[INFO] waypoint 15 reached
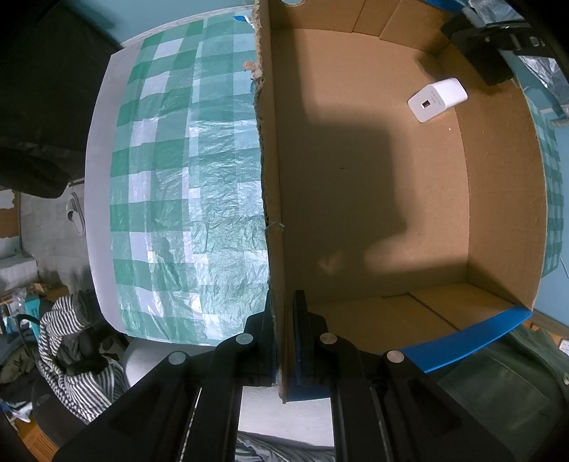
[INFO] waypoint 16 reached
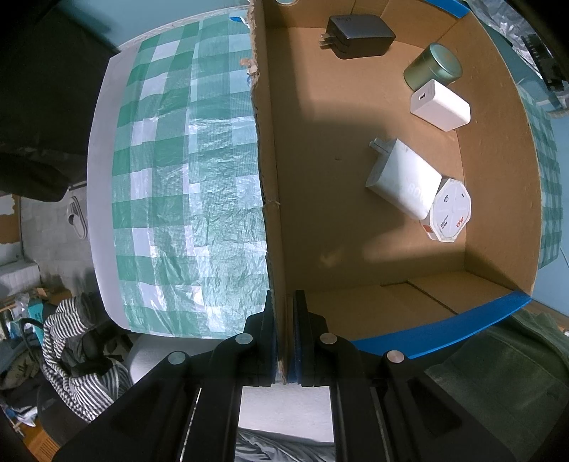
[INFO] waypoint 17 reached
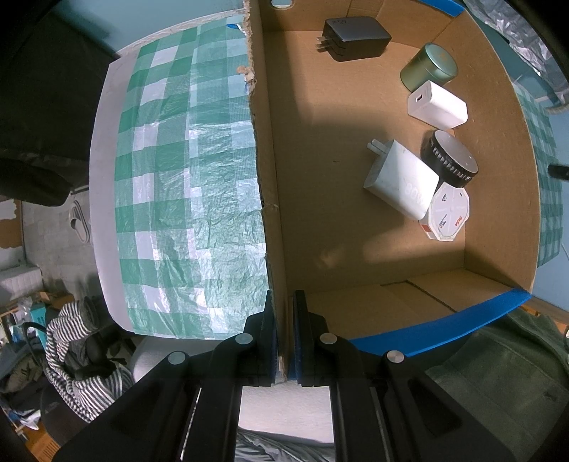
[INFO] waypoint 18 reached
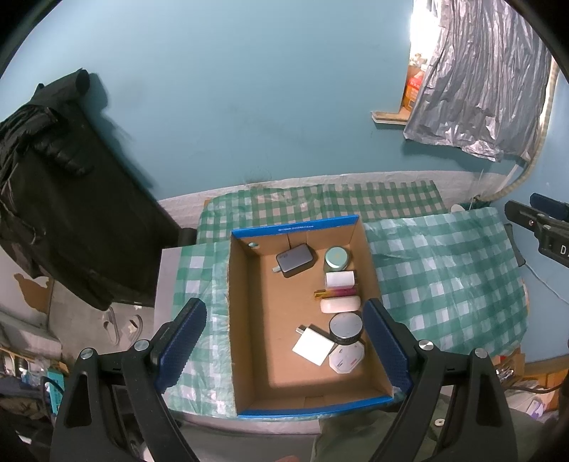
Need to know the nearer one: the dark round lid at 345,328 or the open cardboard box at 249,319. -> That's the dark round lid.
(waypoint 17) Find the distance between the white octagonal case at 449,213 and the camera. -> About 16.9 cm.
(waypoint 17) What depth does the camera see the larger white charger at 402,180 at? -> It's 15.9 cm away.
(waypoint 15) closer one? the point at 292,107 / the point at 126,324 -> Going with the point at 292,107.
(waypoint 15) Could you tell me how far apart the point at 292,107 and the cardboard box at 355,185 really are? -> Approximately 8.9 cm.
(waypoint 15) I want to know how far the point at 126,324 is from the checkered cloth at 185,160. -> I'd say 20.2 cm.
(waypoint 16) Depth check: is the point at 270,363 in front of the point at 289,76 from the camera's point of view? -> yep
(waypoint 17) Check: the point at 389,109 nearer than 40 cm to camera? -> yep
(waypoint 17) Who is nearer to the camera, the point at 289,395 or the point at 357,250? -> Closer: the point at 357,250
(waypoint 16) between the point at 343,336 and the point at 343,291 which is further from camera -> The point at 343,291 sits farther back.
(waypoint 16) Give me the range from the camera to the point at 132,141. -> Around 17.8 cm.
